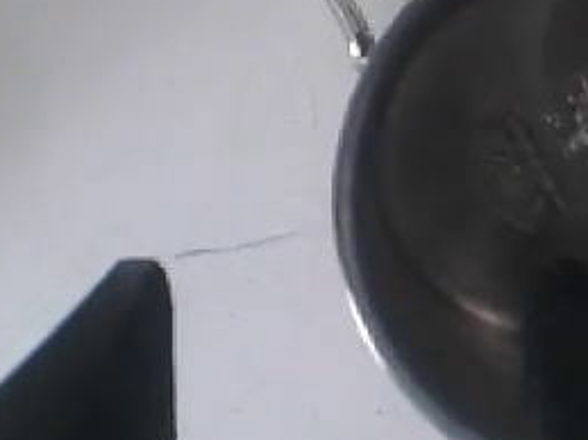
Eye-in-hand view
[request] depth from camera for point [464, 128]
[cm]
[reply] ~23.2cm
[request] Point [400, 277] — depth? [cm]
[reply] ~22.3cm
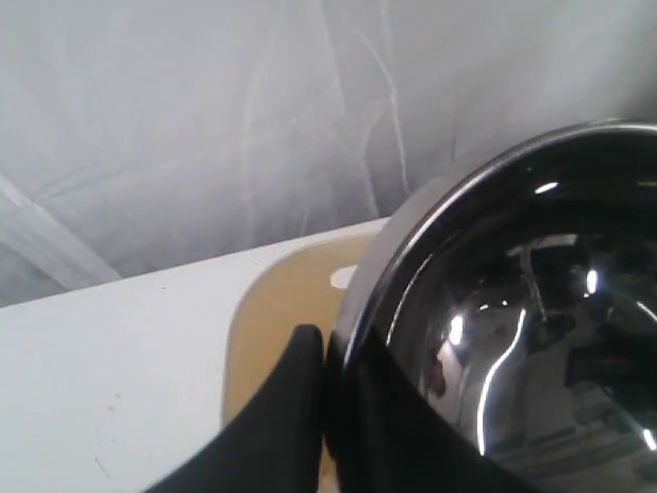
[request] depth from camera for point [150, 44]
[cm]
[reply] ~34.1cm
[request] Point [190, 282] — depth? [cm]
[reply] ~45.9cm
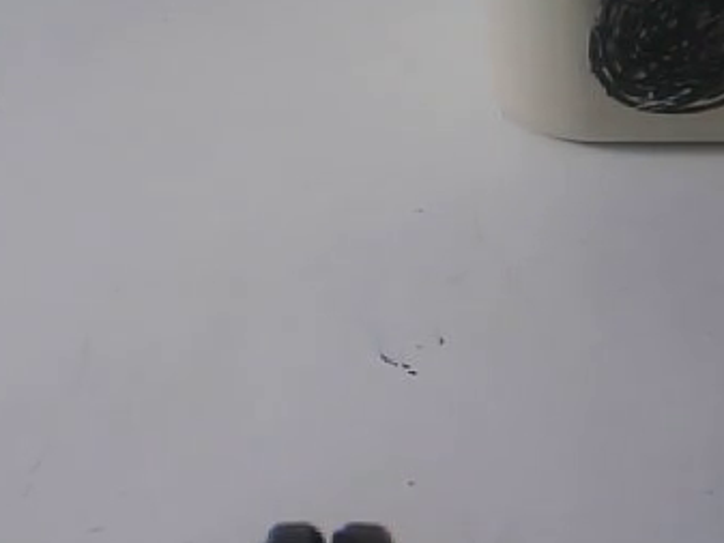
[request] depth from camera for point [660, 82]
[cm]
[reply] ~37.3cm
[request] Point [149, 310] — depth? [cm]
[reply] ~35.7cm
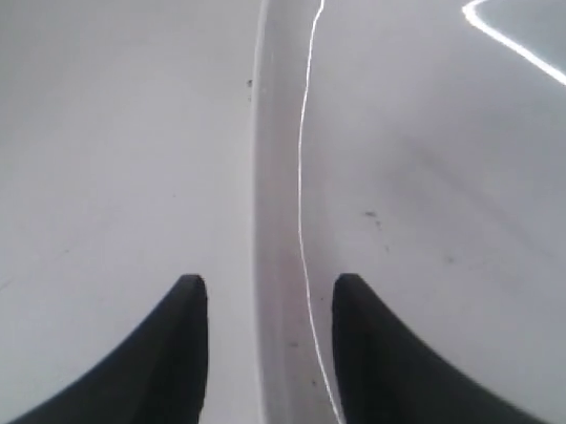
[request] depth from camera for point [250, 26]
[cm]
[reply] ~21.4cm
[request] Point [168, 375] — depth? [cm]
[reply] ~8.2cm
